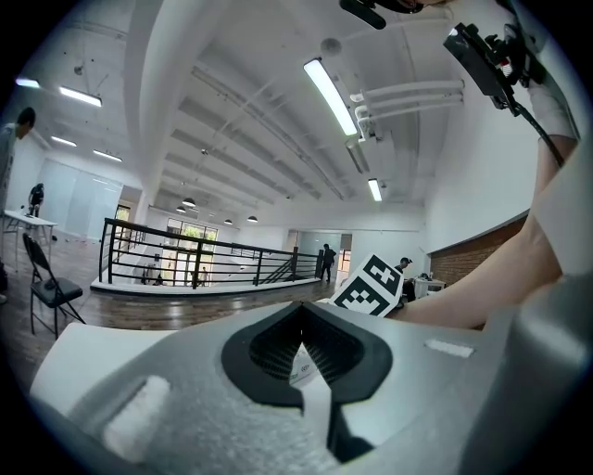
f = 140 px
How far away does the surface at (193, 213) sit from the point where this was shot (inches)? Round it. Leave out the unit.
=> 209
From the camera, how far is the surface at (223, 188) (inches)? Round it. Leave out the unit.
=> 207
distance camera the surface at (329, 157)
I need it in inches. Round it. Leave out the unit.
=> 126
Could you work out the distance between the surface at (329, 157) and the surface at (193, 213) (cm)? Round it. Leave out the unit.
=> 589
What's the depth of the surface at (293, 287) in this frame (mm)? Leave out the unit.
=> 3855
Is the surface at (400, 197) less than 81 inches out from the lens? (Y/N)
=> N.
